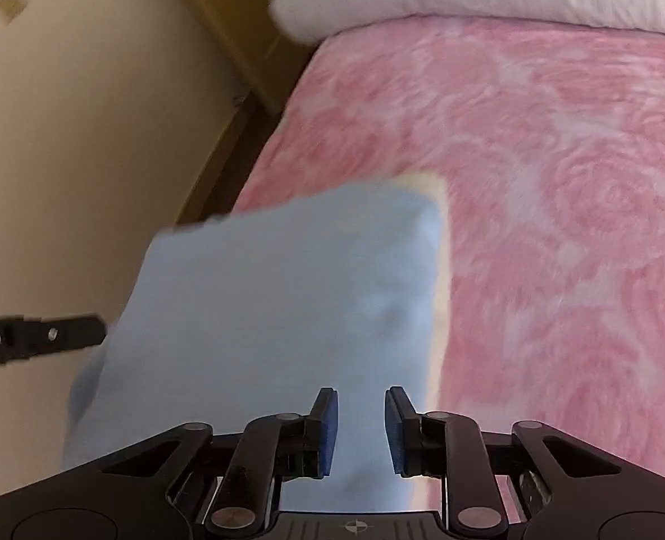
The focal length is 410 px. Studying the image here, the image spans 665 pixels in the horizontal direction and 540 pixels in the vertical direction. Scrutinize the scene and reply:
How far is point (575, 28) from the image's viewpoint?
0.45 metres

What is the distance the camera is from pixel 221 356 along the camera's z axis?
0.28m

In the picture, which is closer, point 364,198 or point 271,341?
point 271,341

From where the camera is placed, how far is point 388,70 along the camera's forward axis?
1.756 ft

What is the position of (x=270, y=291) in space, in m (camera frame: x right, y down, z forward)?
(-0.045, 0.015, 0.309)

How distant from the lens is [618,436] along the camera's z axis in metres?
0.19

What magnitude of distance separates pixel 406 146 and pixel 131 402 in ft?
1.24

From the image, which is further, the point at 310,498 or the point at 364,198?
the point at 364,198

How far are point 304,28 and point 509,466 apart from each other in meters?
0.72

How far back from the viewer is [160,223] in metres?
1.36

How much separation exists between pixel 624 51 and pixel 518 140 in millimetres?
225

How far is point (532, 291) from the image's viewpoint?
304mm

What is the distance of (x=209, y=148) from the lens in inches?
61.16

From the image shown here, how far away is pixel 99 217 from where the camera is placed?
1.15 meters

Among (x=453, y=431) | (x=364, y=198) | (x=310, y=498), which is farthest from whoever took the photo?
(x=364, y=198)

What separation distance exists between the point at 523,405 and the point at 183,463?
0.24 metres

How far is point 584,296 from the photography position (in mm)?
264

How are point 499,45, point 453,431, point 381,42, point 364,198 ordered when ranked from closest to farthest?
point 453,431 → point 364,198 → point 499,45 → point 381,42

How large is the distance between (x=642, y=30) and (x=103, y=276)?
1.41 metres

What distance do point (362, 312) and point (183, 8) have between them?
60.25 inches

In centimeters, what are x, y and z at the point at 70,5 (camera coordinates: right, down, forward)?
(-77.7, -79.5, 88.0)

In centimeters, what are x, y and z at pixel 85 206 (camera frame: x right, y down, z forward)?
(-73.7, -20.0, 109.6)

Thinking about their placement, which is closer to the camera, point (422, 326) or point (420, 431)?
point (420, 431)
